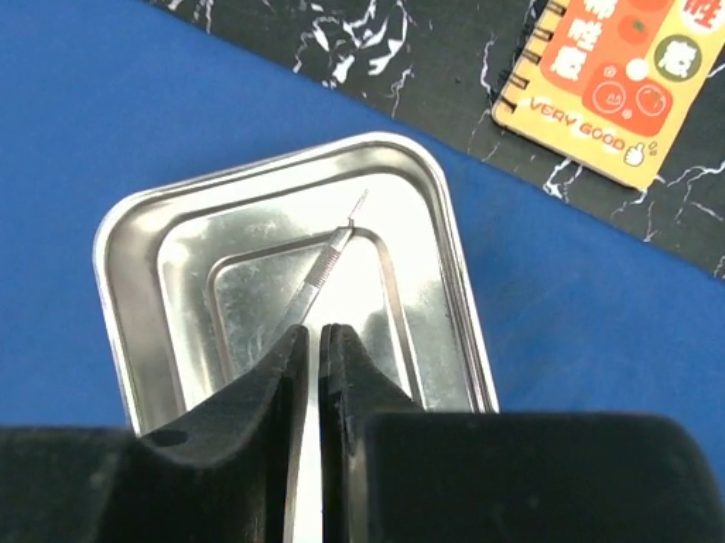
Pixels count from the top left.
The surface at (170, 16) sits 28.7 cm from the camera.
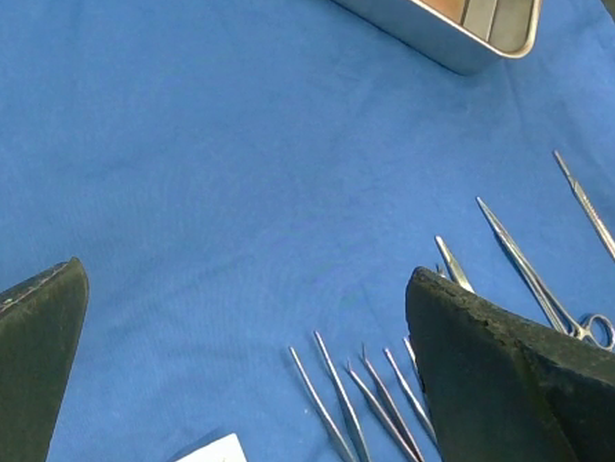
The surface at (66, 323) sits 13.0 cm from the camera.
